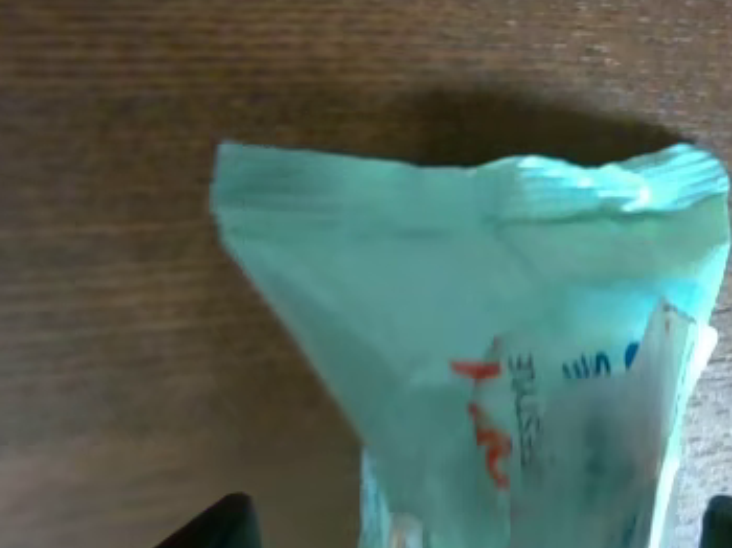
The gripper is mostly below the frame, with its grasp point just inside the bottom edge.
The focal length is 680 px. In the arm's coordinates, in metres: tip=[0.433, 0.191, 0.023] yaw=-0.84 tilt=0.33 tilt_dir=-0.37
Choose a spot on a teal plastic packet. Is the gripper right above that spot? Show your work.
Teal plastic packet: pixel (488, 293)
Where the gripper would land: (463, 522)
Error right in the picture ≈ 0.008 m
Error up in the picture ≈ 0.029 m
Picture right, in the arm's axes = (cos(yaw), sin(yaw)) = (cos(-0.84), sin(-0.84)) = (0.667, -0.745)
Picture up, in the arm's axes = (-sin(yaw), cos(yaw)) = (0.745, 0.667)
Move = error right × picture right + error up × picture up = 0.008 × (0.667, -0.745) + 0.029 × (0.745, 0.667) = (0.027, 0.013) m
Goal = tip + move = (0.433, 0.191) + (0.027, 0.013) = (0.460, 0.204) m
Distance to move = √(0.027² + 0.013²) = 0.030 m
Lined up (within 0.02 m)? 0.030 ≥ 0.02, so no
